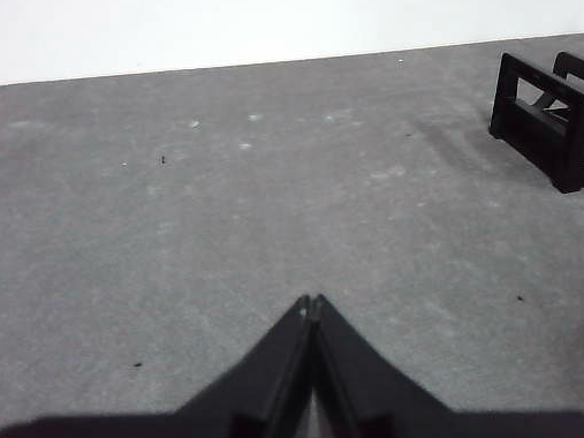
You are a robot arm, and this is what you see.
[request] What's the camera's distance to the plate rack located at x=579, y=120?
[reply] 37.1 cm.
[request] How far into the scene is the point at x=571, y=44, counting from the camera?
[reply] 73.4 cm.
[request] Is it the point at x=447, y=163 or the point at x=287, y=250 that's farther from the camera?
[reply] The point at x=447, y=163.
